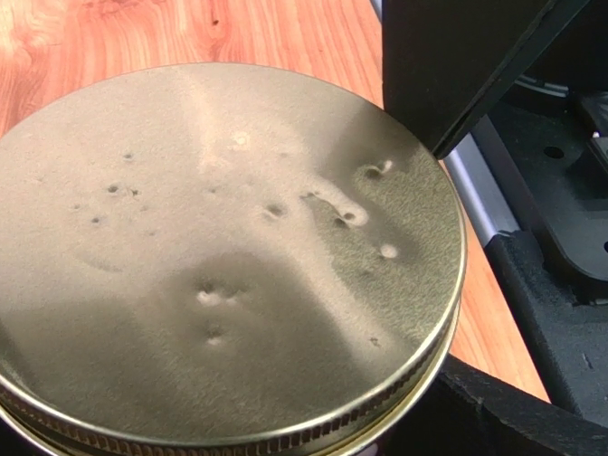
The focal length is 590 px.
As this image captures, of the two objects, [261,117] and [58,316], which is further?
[261,117]

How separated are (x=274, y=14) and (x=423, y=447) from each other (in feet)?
0.65

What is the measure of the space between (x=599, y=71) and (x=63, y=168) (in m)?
0.17

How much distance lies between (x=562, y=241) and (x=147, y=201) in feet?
0.42

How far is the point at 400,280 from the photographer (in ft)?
0.28

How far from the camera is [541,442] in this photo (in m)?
0.08

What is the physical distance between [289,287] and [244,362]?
13 mm

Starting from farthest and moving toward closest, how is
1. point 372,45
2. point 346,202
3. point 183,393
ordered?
point 372,45 → point 346,202 → point 183,393

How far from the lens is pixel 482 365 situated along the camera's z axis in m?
0.15

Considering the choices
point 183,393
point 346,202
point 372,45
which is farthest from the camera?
point 372,45

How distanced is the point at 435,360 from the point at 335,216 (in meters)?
0.03

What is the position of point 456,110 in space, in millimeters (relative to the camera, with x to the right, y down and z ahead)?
(25, -20, 106)

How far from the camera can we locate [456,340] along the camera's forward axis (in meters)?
0.16

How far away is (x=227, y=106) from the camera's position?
0.11m

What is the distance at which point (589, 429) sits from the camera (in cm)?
9.0

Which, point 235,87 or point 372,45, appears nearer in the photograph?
point 235,87

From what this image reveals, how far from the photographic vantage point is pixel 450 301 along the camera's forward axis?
83 millimetres

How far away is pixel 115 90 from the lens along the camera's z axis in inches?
4.31

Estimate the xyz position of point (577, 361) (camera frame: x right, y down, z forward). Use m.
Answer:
(0.067, 0.034, 0.156)

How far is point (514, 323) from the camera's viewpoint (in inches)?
6.45

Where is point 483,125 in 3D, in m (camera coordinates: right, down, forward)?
(0.058, -0.034, 0.209)

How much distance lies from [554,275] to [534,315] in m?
0.02
